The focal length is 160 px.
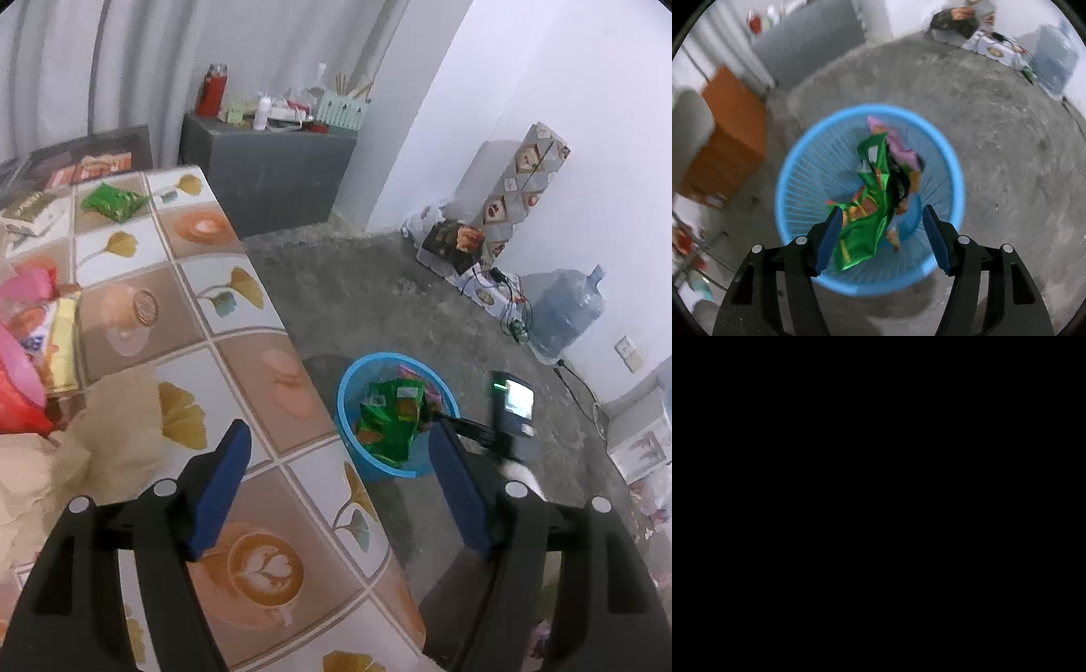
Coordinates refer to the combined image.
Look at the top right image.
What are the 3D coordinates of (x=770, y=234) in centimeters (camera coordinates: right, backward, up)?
(-38.2, -40.4, -21.7)

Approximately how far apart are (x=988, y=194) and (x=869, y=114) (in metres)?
0.339

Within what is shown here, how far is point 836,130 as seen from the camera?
0.251 metres

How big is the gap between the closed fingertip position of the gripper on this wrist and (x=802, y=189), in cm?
14.9

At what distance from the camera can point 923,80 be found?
0.512m

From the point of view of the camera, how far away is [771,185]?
0.469 metres

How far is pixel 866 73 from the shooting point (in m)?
0.584

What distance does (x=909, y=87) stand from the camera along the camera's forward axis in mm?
507

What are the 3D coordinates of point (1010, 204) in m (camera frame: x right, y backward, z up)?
(0.340, -0.313, -0.092)

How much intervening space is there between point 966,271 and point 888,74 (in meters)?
0.667

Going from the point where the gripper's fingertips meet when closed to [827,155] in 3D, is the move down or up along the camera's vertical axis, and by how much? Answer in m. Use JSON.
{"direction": "up", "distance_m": 0.063}

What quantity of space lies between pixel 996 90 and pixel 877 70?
506 mm

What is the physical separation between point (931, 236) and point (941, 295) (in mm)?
337

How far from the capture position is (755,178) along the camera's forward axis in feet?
1.640

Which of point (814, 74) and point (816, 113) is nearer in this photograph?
point (816, 113)

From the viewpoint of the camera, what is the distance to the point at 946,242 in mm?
71

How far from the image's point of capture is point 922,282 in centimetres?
29.8

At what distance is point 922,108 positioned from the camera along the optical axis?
461 millimetres

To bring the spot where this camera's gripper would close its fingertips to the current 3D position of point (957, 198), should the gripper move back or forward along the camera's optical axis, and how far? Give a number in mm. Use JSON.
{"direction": "forward", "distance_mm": 22}

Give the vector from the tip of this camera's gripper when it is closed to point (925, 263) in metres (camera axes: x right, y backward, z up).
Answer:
(0.041, -0.004, -0.056)

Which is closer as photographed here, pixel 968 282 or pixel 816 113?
pixel 968 282

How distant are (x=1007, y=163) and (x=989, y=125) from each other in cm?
13.5

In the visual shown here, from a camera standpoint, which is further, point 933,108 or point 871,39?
point 871,39

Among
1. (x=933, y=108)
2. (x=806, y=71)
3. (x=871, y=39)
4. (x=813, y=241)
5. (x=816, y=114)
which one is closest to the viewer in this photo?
(x=813, y=241)

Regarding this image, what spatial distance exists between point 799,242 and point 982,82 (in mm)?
720

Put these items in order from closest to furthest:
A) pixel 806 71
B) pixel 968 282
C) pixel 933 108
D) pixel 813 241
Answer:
pixel 968 282 < pixel 813 241 < pixel 933 108 < pixel 806 71

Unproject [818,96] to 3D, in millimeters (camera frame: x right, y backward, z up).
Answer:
(-273, -585, 318)
